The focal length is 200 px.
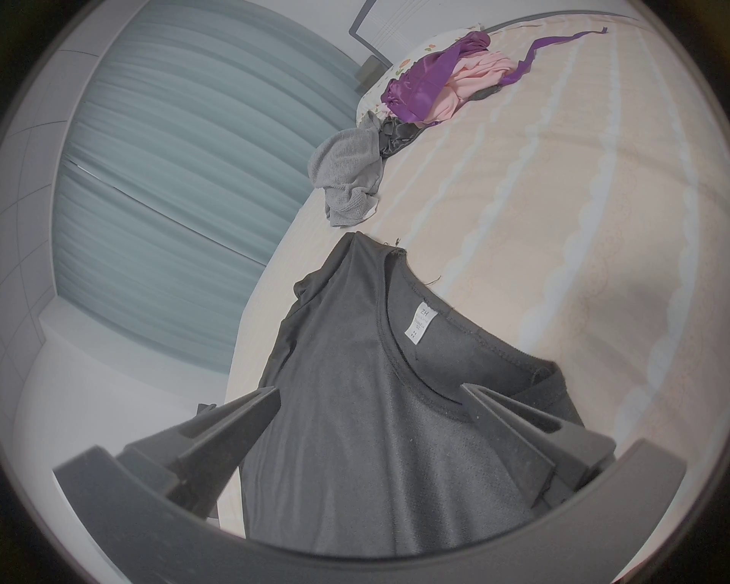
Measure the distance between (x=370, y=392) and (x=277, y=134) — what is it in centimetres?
159.2

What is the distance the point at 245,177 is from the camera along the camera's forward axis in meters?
1.135

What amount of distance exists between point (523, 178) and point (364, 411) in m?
0.253

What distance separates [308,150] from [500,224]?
1512 millimetres

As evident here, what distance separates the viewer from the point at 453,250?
0.547ft

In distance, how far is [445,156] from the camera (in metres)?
0.225

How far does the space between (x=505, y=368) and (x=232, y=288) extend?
1.935m

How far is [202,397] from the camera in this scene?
5.429 ft

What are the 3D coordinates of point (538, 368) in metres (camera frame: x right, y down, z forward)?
(0.095, 0.042, 0.082)

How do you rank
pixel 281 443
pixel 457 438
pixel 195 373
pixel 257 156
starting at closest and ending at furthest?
pixel 457 438, pixel 281 443, pixel 257 156, pixel 195 373

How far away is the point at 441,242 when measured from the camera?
0.180m

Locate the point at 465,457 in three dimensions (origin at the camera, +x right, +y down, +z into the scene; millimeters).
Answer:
(61, 100, 90)

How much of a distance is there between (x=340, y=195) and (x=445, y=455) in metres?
0.356

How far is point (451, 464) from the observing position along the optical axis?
0.306 feet

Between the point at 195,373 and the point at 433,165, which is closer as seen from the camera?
the point at 433,165

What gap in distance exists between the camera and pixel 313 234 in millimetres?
542

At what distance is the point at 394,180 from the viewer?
0.307 m

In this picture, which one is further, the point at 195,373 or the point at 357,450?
the point at 195,373

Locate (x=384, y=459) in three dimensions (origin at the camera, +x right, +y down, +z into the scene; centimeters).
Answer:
(1.5, 13.2, 12.6)

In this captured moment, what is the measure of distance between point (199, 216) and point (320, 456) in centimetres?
170.4

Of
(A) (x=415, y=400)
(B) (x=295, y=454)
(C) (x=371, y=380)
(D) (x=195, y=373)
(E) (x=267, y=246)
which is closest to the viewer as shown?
(A) (x=415, y=400)

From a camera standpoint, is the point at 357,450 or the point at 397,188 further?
the point at 397,188

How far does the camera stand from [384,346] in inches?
6.89
